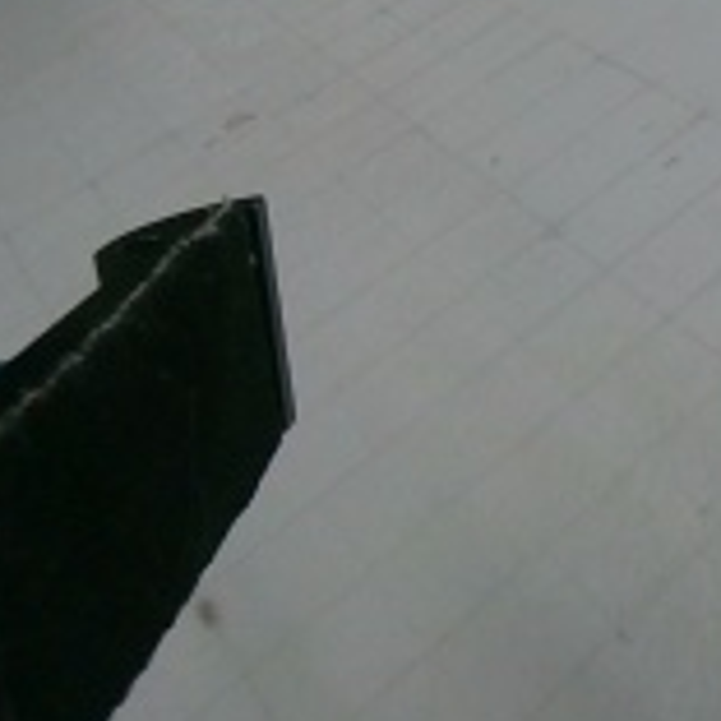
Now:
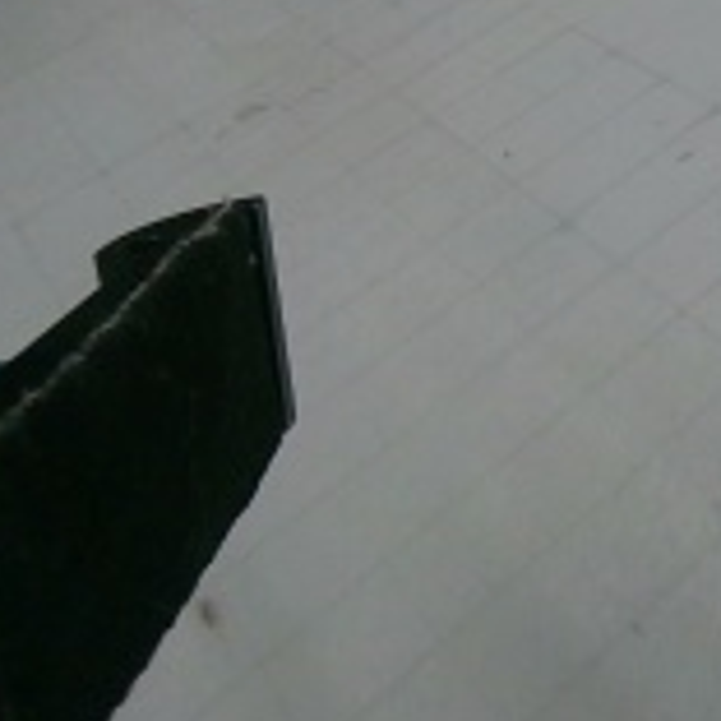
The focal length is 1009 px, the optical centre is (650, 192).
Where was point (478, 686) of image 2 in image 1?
[465, 694]
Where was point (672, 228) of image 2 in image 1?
[659, 234]
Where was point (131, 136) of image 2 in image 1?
[121, 145]
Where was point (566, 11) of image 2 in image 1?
[554, 17]
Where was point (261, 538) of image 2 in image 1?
[249, 547]
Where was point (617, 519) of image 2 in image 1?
[603, 526]
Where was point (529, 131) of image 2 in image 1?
[517, 137]
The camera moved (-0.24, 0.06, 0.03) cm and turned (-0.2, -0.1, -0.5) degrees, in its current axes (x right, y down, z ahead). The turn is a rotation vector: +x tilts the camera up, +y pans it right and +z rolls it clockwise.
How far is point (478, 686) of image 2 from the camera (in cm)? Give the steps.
Match in image 1: (465, 694)
Lens distortion: small
Corrected for the turn = (465, 694) rotated by (0.2, 0.1, 0.5) degrees = (463, 688)
Shift in x = 463 − 478 = -15 px
Pixels from centre = 463 − 650 = -187 px
Depth = (focal length × move right − pixels from centre × move ahead) / shift = (1009 × (-0.24) − (-187) × 0.03) / (-15) = (-242.16 − (-5.61)) / (-15) = -236.55 / (-15) = 15.8 cm
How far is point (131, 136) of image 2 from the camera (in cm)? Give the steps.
Match in image 1: (121, 145)
Lens distortion: small
Corrected for the turn = (121, 145) rotated by (0.2, 0.1, 0.5) degrees = (124, 137)
Shift in x = 124 − 131 = -7 px, too small to triangulate
Estimated depth ≈ 28.0 cm
